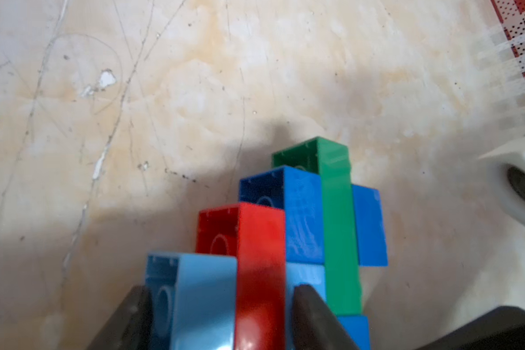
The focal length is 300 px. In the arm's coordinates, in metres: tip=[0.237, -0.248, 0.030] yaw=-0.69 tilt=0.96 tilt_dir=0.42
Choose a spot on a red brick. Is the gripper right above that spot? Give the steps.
Red brick: at (254, 252)
Where the gripper would land: (220, 302)
Error right in the picture ≈ 0.005 m
Error up in the picture ≈ 0.013 m
Picture right, in the arm's axes = (cos(yaw), sin(yaw)) = (cos(-0.69), sin(-0.69)) = (0.771, -0.637)
Picture up, in the arm's axes = (-sin(yaw), cos(yaw)) = (0.637, 0.771)
Move = error right * picture right + error up * picture up = 0.005 * (0.771, -0.637) + 0.013 * (0.637, 0.771) = (0.012, 0.007) m
Target = tip + move = (0.237, -0.248) + (0.012, 0.007) = (0.249, -0.241) m
Distance to move = sqrt(0.012^2 + 0.007^2) = 0.014 m
Lined up (within 0.02 m)? 0.014 < 0.02, so yes
